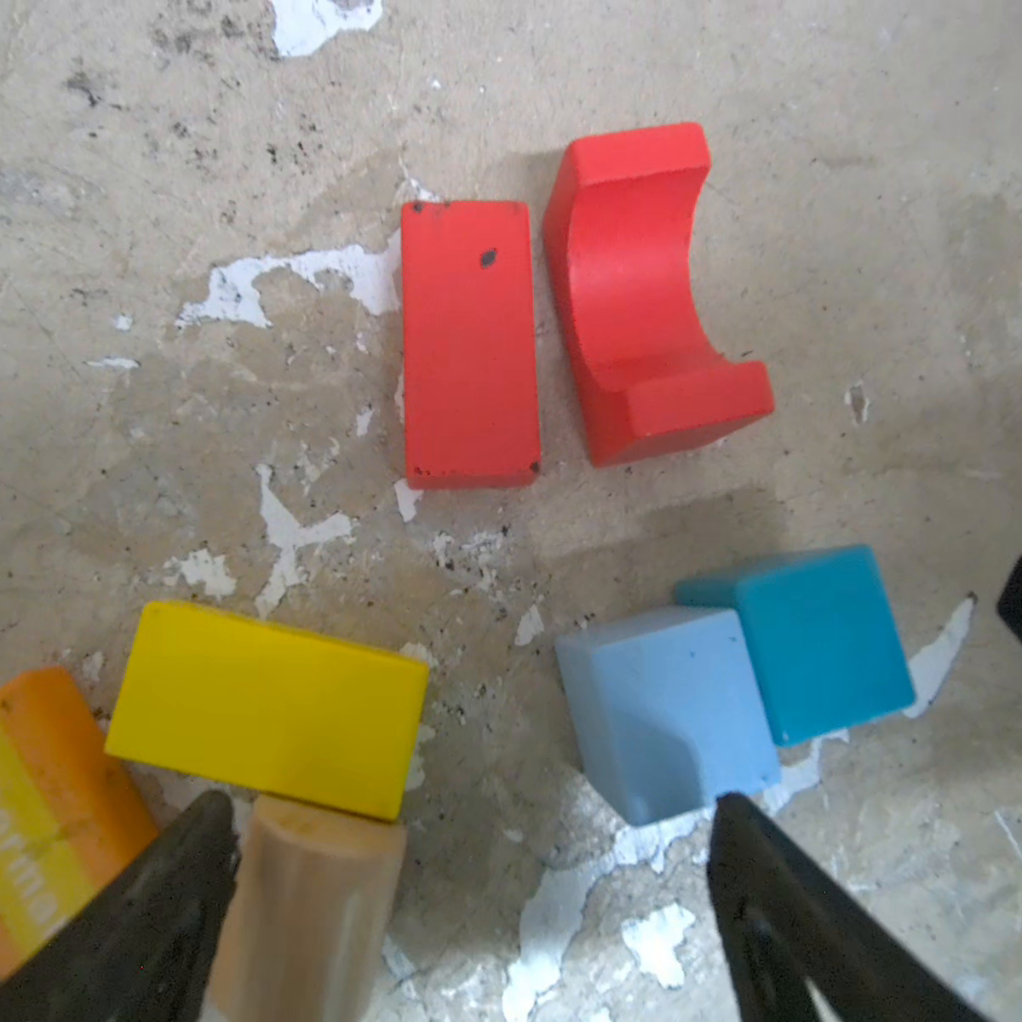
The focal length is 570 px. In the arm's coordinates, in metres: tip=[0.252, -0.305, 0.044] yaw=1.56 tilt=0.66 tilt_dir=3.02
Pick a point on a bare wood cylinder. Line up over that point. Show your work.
Bare wood cylinder: at (312, 912)
Going straight down, the gripper lands at: (454, 781)
Error right in the image ≈ -0.025 m
Error up in the image ≈ -0.012 m
Image right, in the arm's axes = (cos(yaw), sin(yaw)) = (cos(1.56), sin(1.56)) = (0.011, 1.000)
Image up, in the arm's axes = (-sin(yaw), cos(yaw)) = (-1.000, 0.011)
Move = error right × image right + error up × image up = -0.025 × (0.011, 1.000) + (-0.012) × (-1.000, 0.011) = (0.012, -0.025) m
Goal = tip + move = (0.252, -0.305) + (0.012, -0.025) = (0.264, -0.330) m
Distance to move = √(0.012² + (-0.025)²) = 0.028 m
Lined up before the move (within 0.02 m)? 0.028 ≥ 0.02, so no
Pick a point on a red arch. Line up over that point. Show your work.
Red arch: at (640, 292)
Going straight down, the gripper lands at: (454, 781)
Error right in the image ≈ 0.044 m
Error up in the image ≈ 0.103 m
Image right, in the arm's axes = (cos(yaw), sin(yaw)) = (cos(1.56), sin(1.56)) = (0.011, 1.000)
Image up, in the arm's axes = (-sin(yaw), cos(yaw)) = (-1.000, 0.011)
Move = error right × image right + error up × image up = 0.044 × (0.011, 1.000) + 0.103 × (-1.000, 0.011) = (-0.103, 0.045) m
Goal = tip + move = (0.252, -0.305) + (-0.103, 0.045) = (0.149, -0.260) m
Distance to move = √((-0.103)² + 0.045²) = 0.112 m
Lined up before the move (within 0.02 m)? 0.112 ≥ 0.02, so no
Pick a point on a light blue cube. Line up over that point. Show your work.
Light blue cube: at (666, 708)
Going straight down, the gripper lands at: (454, 781)
Error right in the image ≈ 0.037 m
Error up in the image ≈ 0.018 m
Image right, in the arm's axes = (cos(yaw), sin(yaw)) = (cos(1.56), sin(1.56)) = (0.011, 1.000)
Image up, in the arm's axes = (-sin(yaw), cos(yaw)) = (-1.000, 0.011)
Move = error right × image right + error up × image up = 0.037 × (0.011, 1.000) + 0.018 × (-1.000, 0.011) = (-0.018, 0.037) m
Goal = tip + move = (0.252, -0.305) + (-0.018, 0.037) = (0.234, -0.268) m
Distance to move = √((-0.018)² + 0.037²) = 0.041 m
Lined up before the move (within 0.02 m)? 0.041 ≥ 0.02, so no
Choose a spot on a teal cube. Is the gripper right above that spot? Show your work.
Teal cube: at (818, 637)
Going straight down, the gripper lands at: (454, 781)
Error right in the image ≈ 0.067 m
Error up in the image ≈ 0.030 m
Image right, in the arm's axes = (cos(yaw), sin(yaw)) = (cos(1.56), sin(1.56)) = (0.011, 1.000)
Image up, in the arm's axes = (-sin(yaw), cos(yaw)) = (-1.000, 0.011)
Move = error right × image right + error up × image up = 0.067 × (0.011, 1.000) + 0.030 × (-1.000, 0.011) = (-0.029, 0.067) m
Goal = tip + move = (0.252, -0.305) + (-0.029, 0.067) = (0.223, -0.238) m
Distance to move = √((-0.029)² + 0.067²) = 0.073 m
Lined up (within 0.02 m)? 0.073 ≥ 0.02, so no
